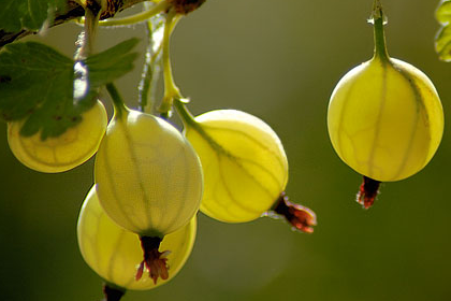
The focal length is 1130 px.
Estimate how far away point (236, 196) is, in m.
0.173
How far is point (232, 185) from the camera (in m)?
0.173
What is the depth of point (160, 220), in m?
0.152
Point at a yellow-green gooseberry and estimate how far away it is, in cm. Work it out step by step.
Pixel: (384, 119)
Edges: (367, 205), (380, 20)
Apparent size = √((380 - 367)² + (205 - 20)²) = 185 px
Real size ≈ 2.7 cm
Distance from the camera = focal length · real size / apparent size = 1130 · 2.7 / 185 = 16.5 cm
